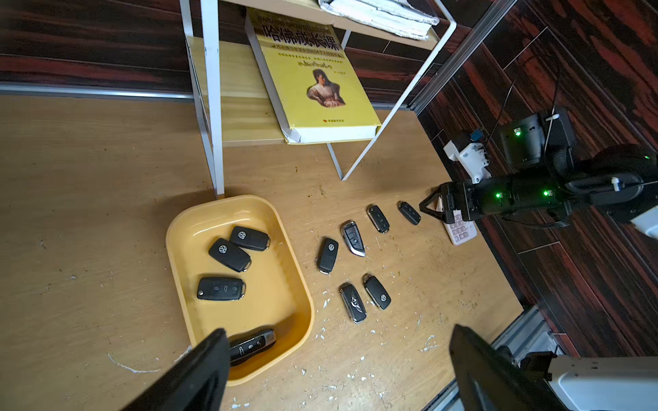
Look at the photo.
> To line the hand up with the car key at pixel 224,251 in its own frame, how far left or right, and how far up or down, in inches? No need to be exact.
To line the gripper up with the car key at pixel 224,251 in its own frame, it should move 8 in to the left and 6 in down.
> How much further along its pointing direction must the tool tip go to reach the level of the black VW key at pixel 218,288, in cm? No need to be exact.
About 21 cm along the axis.
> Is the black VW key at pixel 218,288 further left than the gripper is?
Yes.
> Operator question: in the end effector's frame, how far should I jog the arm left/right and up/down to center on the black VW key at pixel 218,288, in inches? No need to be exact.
It's 7 in to the left and 7 in down in the gripper's frame.
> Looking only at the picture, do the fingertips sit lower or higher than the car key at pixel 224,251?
In the picture, the fingertips appear lower than the car key at pixel 224,251.
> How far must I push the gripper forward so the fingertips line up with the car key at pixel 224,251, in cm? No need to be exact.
It's 26 cm.
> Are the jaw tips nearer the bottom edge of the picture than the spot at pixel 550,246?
Yes.
